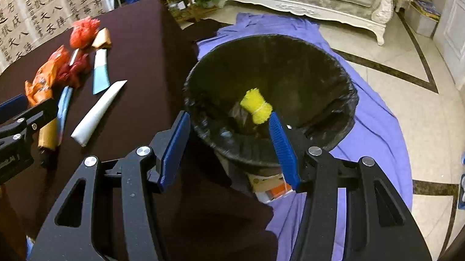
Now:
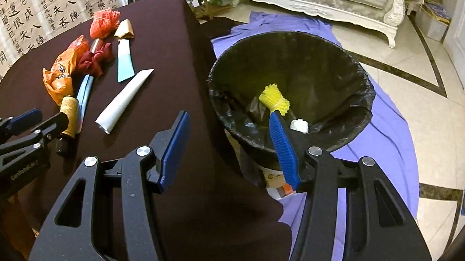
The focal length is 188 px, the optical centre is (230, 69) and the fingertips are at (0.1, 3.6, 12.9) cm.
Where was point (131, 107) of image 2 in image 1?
[105, 120]
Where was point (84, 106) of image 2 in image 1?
[63, 118]
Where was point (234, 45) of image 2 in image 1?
[212, 50]
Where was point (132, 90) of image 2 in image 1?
[106, 102]
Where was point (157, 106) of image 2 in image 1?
[129, 119]
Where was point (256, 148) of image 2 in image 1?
[230, 159]
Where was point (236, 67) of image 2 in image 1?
[214, 73]
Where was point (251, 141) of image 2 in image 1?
[225, 151]
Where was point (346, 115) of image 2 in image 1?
[328, 121]
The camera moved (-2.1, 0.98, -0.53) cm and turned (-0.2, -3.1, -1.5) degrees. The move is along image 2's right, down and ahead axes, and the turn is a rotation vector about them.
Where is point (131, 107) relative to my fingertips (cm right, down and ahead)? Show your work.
Same point in image 1: (105, 120)
Lens distortion: too large to triangulate
Estimated depth ≈ 17.2 cm
Right of the camera ≈ -10.3 cm
Down from the camera ≈ 3.9 cm
From the fingertips = (right, down, depth) − fingertips = (-10.3, 3.9, 17.2) − (0.1, 3.6, 12.9) = (-10.4, 0.3, 4.3) cm
If I closed now, would that point be between the fingertips? no
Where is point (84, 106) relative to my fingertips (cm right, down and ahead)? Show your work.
Same point in image 1: (63, 118)
Lens distortion: too large to triangulate
Estimated depth ≈ 16.8 cm
Right of the camera ≈ -17.2 cm
Down from the camera ≈ 4.3 cm
From the fingertips = (right, down, depth) − fingertips = (-17.2, 4.3, 16.8) − (0.1, 3.6, 12.9) = (-17.3, 0.7, 3.9) cm
If I closed now, would that point be between the fingertips? no
